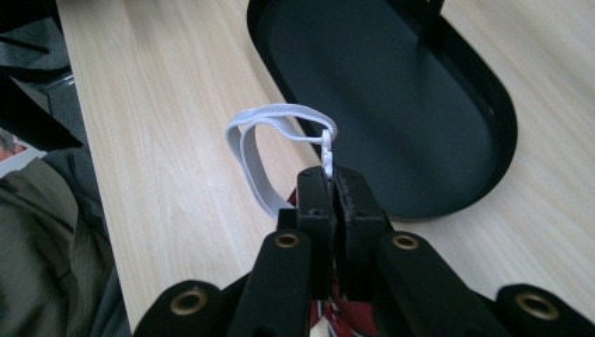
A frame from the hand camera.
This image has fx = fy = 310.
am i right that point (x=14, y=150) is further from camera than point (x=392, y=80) yes
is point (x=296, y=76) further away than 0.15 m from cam yes
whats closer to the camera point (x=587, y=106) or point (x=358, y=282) point (x=358, y=282)
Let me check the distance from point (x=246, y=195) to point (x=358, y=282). 0.211 m
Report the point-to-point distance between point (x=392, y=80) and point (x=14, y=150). 1.384 m
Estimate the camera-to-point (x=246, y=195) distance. 0.278 m
